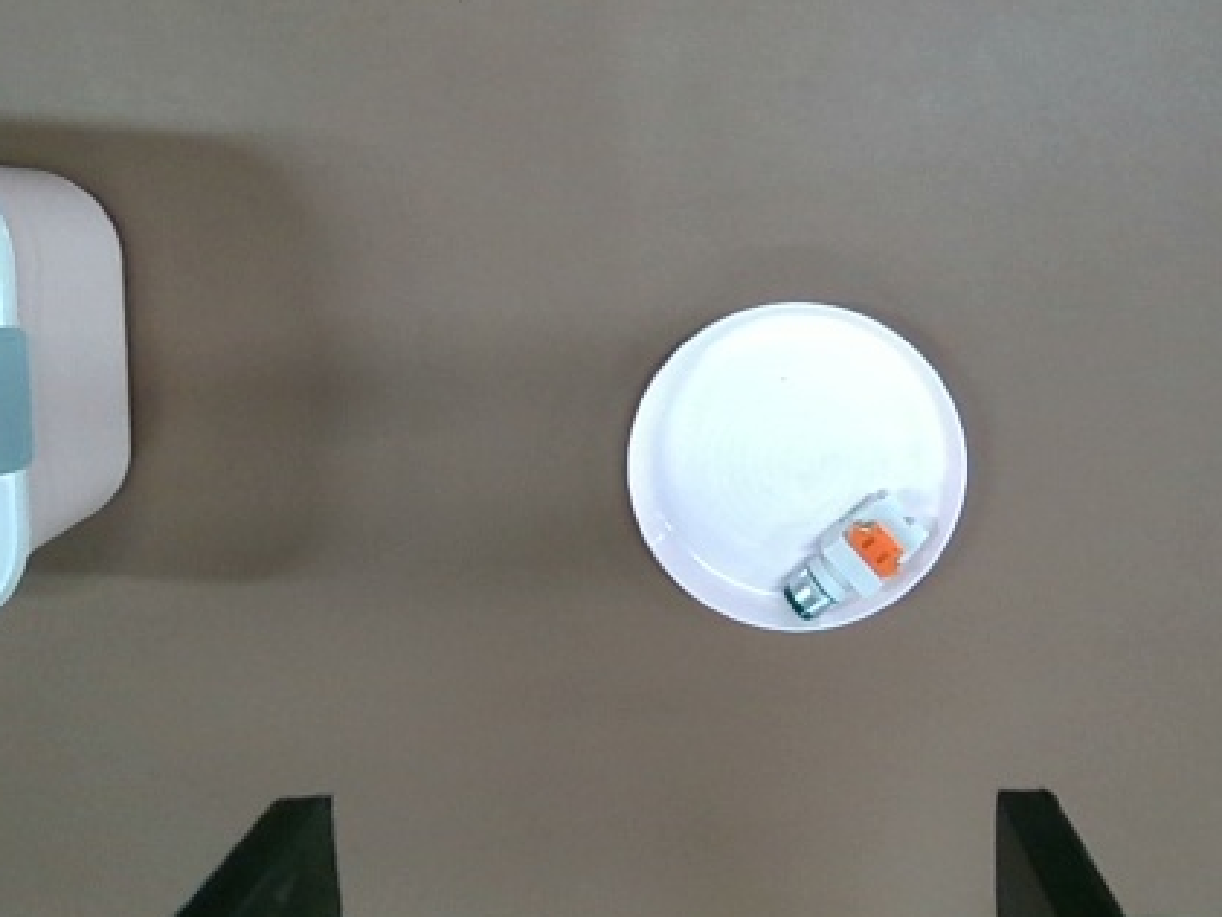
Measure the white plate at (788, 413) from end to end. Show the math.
Real size ≈ 18.3 cm
Endpoints: (679, 350), (913, 584)
Size in pixels = √((913 − 679)² + (584 − 350)²) = 331 px
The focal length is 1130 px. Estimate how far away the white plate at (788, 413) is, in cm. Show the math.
Depth = focal length × real size ÷ size in pixels = 1130 × 18.3 ÷ 331 = 62.5 cm
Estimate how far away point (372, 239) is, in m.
0.619
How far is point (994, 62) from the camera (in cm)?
58.7
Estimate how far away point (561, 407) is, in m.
0.631
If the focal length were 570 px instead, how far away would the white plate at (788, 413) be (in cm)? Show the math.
Depth = focal length × real size ÷ size in pixels = 570 × 18.3 ÷ 331 = 31.5 cm
